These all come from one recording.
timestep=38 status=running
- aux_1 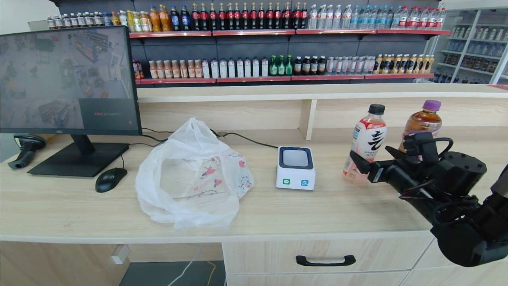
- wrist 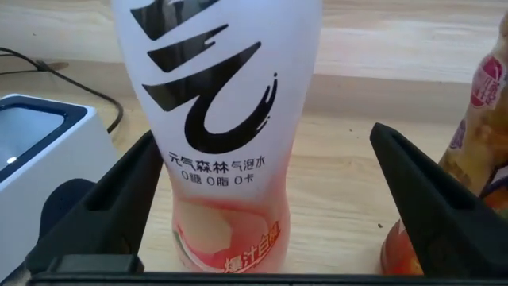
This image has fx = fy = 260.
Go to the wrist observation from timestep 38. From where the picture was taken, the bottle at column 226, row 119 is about 6.5 cm away.
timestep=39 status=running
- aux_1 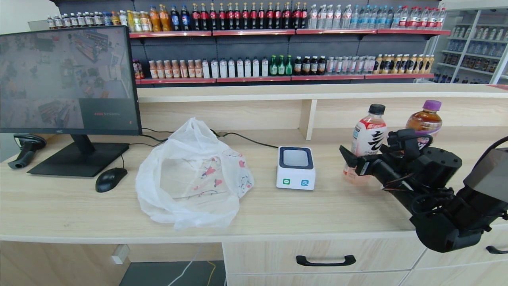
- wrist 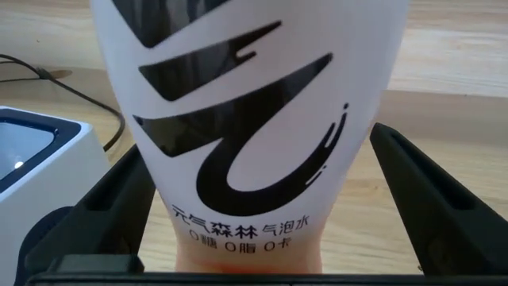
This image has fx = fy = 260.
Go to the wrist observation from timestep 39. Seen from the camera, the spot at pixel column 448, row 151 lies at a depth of 25.8 cm.
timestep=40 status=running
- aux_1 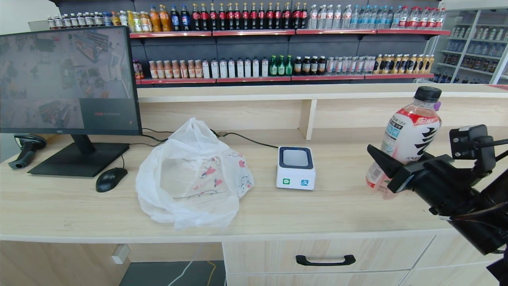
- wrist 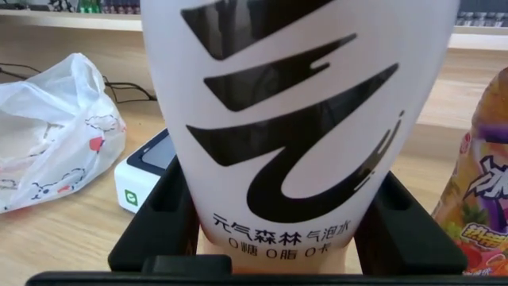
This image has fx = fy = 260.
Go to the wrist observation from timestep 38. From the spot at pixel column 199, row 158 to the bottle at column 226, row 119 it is 1.6 cm.
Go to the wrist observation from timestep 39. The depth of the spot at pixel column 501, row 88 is 35.7 cm.
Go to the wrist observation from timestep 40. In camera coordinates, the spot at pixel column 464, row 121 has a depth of 47.1 cm.
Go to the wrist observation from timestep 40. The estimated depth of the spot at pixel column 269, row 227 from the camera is 7.0 cm.
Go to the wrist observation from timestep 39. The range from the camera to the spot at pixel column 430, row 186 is 8.3 cm.
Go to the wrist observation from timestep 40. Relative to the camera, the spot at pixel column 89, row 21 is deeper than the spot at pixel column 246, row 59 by 45.6 cm.
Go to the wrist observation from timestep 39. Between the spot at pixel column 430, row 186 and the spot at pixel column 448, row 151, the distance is 22.3 cm.
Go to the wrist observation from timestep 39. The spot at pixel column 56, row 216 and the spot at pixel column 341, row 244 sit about 17.5 cm from each other.
